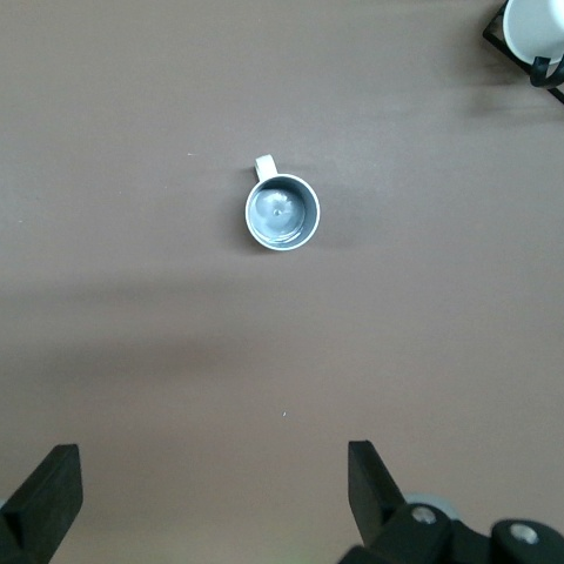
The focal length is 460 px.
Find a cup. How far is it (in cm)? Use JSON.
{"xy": [281, 205], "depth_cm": 58.7}
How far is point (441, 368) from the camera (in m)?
0.635
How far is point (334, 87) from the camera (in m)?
0.580
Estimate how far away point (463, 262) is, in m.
0.612
